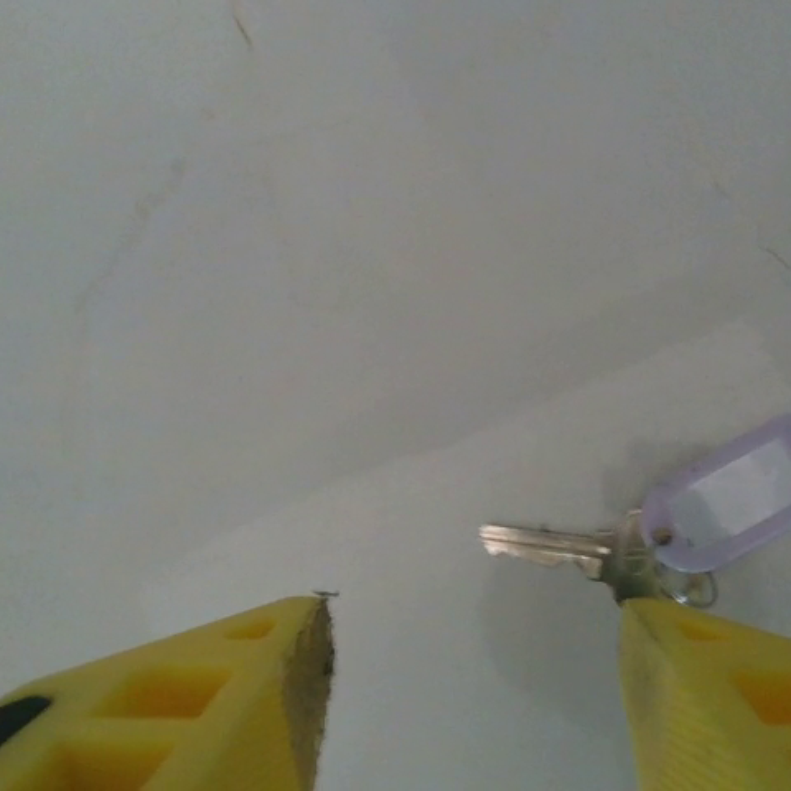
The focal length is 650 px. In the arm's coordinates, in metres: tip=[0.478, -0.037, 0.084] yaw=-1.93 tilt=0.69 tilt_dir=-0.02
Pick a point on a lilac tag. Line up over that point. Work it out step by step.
Lilac tag: pixel (730, 495)
Spot straight below the gripper: (545, 580)
Error right in the image ≈ 0.044 m
Error up in the image ≈ 0.021 m
Image right, in the arm's axes = (cos(yaw), sin(yaw)) = (cos(-1.93), sin(-1.93)) = (-0.352, -0.936)
Image up, in the arm's axes = (-sin(yaw), cos(yaw)) = (0.936, -0.352)
Move = error right × image right + error up × image up = 0.044 × (-0.352, -0.936) + 0.021 × (0.936, -0.352) = (0.004, -0.049) m
Goal = tip + move = (0.478, -0.037) + (0.004, -0.049) = (0.482, -0.086) m
Distance to move = √(0.004² + (-0.049)²) = 0.049 m
Lined up to begin with (within 0.02 m)? 0.049 ≥ 0.02, so no
